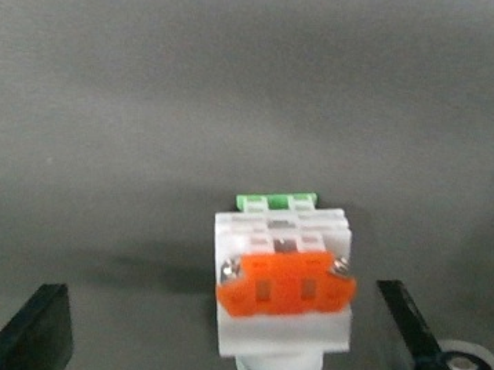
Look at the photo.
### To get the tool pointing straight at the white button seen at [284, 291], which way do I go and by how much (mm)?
17 millimeters to the right / 19 millimeters up.

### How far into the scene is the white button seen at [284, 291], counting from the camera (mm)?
138 millimeters.

